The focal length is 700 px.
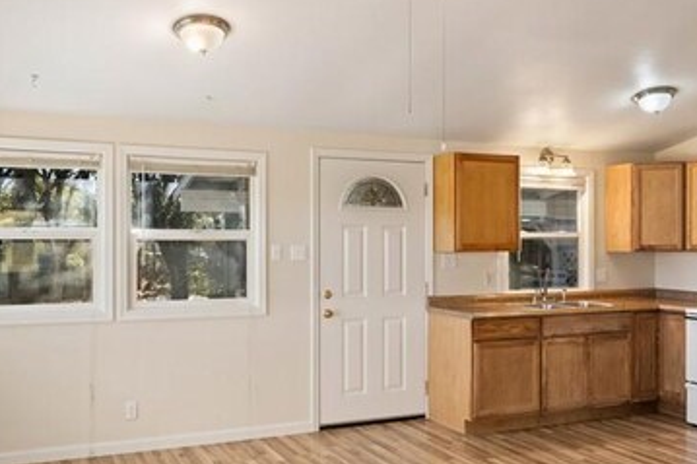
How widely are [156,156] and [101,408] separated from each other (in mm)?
1690

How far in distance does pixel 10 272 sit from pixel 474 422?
328 centimetres

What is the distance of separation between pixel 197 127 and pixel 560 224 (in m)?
3.28

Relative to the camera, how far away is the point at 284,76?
4197 mm

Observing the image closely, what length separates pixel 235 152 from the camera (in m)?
4.91

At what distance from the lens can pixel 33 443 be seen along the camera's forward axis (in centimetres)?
434

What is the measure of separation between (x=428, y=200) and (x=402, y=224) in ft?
0.94

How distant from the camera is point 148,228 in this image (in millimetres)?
4738

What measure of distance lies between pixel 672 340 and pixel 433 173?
233cm

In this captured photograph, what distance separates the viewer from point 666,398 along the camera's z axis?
18.6ft

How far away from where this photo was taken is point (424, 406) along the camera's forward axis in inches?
217

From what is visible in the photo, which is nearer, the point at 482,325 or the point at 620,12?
the point at 620,12

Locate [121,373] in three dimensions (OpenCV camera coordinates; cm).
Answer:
(-149, 93, 457)

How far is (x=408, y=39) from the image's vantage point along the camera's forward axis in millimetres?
3887

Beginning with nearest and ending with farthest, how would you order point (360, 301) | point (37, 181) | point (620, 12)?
point (620, 12)
point (37, 181)
point (360, 301)

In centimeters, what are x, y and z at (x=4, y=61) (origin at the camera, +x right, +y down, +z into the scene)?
(-182, -90, 371)

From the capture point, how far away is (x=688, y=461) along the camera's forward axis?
4.43 metres

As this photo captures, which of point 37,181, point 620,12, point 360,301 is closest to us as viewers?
point 620,12

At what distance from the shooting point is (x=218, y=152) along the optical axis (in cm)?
486

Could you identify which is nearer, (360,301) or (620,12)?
(620,12)

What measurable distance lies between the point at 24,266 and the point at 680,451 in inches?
174

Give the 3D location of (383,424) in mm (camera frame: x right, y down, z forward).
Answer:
(262, 1461, 5321)

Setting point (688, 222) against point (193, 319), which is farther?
point (688, 222)
